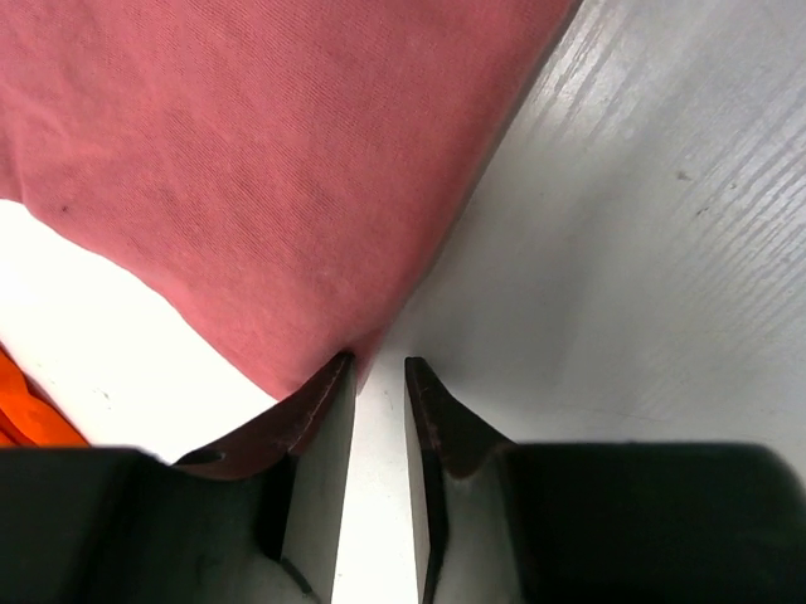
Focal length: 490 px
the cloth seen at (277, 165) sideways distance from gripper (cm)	2.6 left
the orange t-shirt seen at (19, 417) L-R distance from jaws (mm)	203 left
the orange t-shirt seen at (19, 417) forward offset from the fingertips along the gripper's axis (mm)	41
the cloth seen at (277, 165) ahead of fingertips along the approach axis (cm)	2.9
